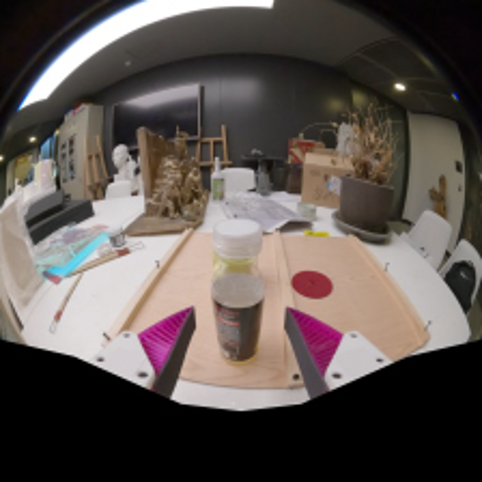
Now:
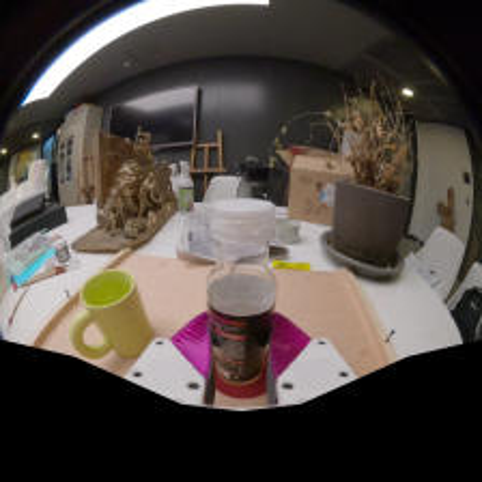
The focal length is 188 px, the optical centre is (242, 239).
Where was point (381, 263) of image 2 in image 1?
[376, 231]
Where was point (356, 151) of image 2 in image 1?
[356, 155]
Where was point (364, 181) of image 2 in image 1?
[361, 175]
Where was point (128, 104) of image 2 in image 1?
[129, 102]
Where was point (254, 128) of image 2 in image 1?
[256, 122]
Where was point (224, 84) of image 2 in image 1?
[226, 81]
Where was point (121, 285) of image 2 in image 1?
hidden
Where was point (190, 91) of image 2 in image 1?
[193, 88]
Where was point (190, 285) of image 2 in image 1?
hidden
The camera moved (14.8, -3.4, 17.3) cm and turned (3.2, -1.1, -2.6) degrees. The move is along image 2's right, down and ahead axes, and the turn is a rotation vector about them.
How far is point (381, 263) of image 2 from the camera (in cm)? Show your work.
Same point in image 1: (376, 231)
Lens distortion: too large to triangulate
Estimated depth ≈ 37.5 cm
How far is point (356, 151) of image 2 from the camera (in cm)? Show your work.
Same point in image 1: (356, 155)
Lens distortion: too large to triangulate
Estimated depth ≈ 36.2 cm
